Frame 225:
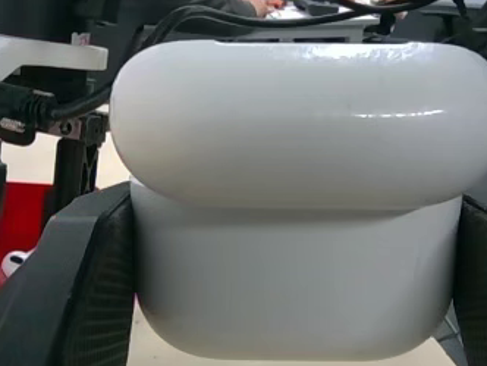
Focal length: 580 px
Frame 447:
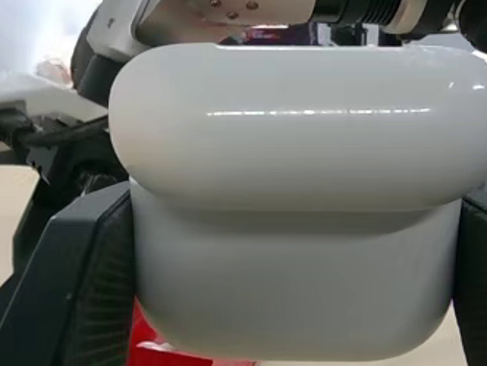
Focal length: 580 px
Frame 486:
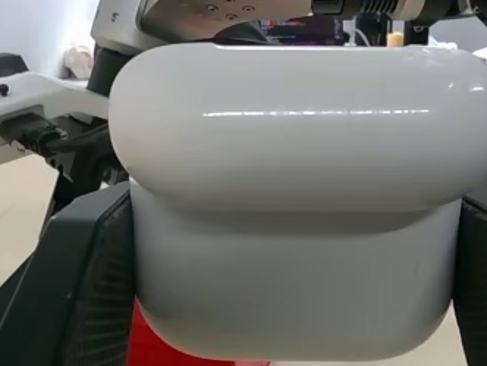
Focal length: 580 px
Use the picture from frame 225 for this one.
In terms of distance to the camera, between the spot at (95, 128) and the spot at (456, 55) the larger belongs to the spot at (95, 128).
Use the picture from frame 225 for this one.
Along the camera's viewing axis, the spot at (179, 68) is 76 millimetres out.
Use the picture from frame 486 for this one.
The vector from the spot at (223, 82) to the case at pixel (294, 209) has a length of 20 millimetres.
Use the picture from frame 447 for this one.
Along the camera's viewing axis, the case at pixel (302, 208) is 81 millimetres out.
